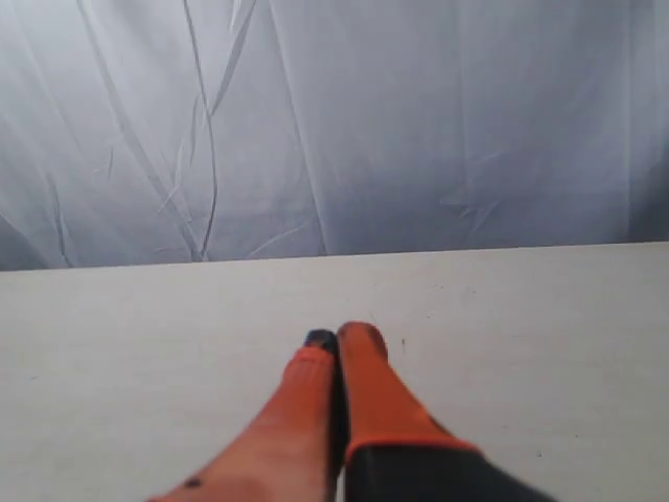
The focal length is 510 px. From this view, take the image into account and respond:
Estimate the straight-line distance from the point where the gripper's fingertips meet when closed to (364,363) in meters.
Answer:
0.026

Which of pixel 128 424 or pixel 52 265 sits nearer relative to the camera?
pixel 128 424

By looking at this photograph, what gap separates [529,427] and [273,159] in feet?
1.773

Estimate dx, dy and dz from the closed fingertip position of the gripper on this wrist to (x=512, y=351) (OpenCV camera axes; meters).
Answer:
(0.188, 0.096, 0.428)

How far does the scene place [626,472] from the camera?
42.1 cm

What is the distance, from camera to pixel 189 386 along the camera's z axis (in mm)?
585

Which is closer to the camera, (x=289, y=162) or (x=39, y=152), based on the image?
(x=289, y=162)

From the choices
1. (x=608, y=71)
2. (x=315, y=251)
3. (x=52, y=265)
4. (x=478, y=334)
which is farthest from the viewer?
(x=52, y=265)

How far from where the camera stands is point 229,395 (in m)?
0.563

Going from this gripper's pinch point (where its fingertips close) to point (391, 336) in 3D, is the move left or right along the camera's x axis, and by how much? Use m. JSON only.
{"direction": "right", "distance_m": 0.066}

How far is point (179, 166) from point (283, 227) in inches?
8.04

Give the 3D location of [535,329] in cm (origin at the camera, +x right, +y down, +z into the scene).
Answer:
(22.2, 11.0, 56.9)

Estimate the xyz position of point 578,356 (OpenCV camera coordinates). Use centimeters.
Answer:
(25.0, 12.9, 53.0)

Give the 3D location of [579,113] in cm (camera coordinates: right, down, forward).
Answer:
(33.1, -15.6, 69.9)

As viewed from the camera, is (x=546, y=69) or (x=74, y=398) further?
(x=546, y=69)

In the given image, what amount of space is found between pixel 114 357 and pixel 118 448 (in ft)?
0.487

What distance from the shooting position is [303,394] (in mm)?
87

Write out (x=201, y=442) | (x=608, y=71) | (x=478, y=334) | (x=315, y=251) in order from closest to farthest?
1. (x=201, y=442)
2. (x=478, y=334)
3. (x=608, y=71)
4. (x=315, y=251)

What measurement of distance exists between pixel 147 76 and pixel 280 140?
22.4cm

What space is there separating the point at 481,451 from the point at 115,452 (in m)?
0.358

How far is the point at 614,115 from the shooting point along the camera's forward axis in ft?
2.265

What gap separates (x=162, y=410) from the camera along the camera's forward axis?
1.842 ft

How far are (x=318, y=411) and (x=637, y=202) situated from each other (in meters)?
0.795

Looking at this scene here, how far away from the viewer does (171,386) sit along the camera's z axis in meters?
0.590

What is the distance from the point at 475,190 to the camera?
0.793 meters

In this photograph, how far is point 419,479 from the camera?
2.44 inches

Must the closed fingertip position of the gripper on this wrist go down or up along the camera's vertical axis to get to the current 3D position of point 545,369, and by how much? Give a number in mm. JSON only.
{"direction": "down", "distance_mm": 107}
